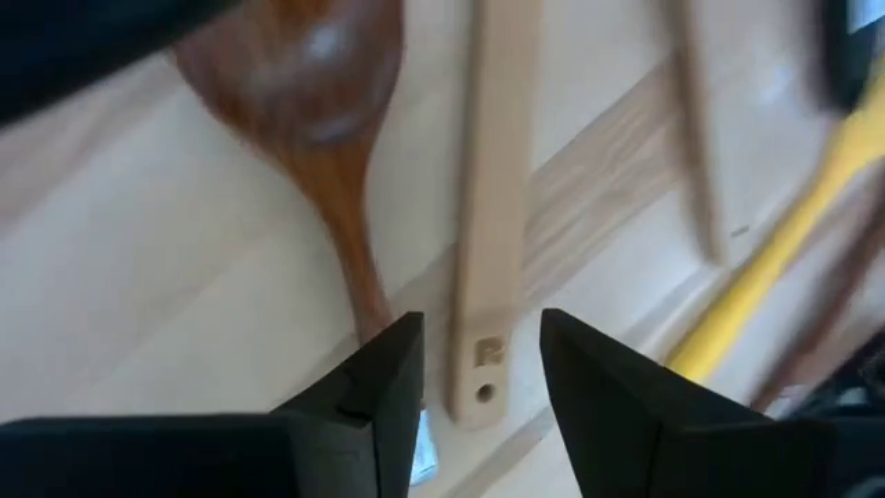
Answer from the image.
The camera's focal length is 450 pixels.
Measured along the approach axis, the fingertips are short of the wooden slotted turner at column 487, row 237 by 2.1in.
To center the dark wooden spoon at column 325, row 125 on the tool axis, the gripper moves 1.7in left and 1.8in up.
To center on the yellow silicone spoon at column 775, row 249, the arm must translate right.
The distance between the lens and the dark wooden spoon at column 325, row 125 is 4.7in.
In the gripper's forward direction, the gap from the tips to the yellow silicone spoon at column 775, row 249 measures 3.6in.
